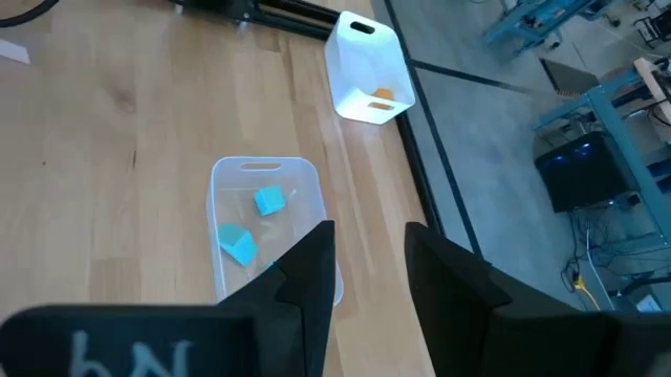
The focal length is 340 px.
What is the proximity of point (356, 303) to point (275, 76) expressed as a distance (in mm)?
409

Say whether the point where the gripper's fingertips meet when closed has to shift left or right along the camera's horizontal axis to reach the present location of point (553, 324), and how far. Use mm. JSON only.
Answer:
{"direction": "right", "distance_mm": 19}

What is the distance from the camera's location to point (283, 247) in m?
0.486

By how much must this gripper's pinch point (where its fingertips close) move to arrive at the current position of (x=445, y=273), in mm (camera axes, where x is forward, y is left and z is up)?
(-33, -14, -1)

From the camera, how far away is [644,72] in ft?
7.495

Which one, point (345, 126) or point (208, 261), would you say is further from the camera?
point (345, 126)

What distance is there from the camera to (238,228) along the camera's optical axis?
444 millimetres

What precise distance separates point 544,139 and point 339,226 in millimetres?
3196

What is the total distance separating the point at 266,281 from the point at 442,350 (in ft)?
0.146

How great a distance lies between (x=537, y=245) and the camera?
2.353m

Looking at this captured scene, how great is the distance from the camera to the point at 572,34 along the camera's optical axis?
14.434 feet

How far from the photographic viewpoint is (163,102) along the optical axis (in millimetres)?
480

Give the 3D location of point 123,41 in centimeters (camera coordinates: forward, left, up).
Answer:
(48.6, 30.6, 21.0)

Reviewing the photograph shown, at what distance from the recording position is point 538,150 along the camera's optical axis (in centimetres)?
292.0

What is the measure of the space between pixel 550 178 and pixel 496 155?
1.856 ft

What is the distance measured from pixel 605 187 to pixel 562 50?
241.4cm

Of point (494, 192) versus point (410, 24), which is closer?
point (494, 192)

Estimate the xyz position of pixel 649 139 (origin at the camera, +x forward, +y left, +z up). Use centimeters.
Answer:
(293.1, -276.7, 40.1)

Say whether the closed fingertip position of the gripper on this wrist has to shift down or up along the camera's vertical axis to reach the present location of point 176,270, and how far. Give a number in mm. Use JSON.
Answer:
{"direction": "down", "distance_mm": 84}

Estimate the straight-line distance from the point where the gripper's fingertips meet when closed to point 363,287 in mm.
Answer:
442

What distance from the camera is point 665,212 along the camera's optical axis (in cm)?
218.9

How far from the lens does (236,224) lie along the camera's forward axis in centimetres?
46.1

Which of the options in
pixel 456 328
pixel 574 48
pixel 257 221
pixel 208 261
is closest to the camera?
pixel 456 328

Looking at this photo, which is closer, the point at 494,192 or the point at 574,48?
the point at 494,192

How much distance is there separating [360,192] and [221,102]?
10.73 inches

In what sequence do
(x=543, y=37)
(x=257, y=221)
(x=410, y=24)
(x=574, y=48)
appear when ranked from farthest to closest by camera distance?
(x=574, y=48) → (x=543, y=37) → (x=410, y=24) → (x=257, y=221)

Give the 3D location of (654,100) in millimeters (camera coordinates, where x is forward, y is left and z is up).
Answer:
(2404, -2306, 615)
